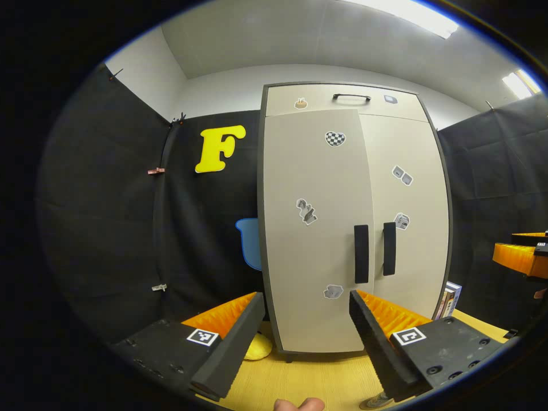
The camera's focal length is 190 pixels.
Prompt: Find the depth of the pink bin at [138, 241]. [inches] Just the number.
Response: Not in this picture.

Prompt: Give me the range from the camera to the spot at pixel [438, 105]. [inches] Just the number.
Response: 36.3

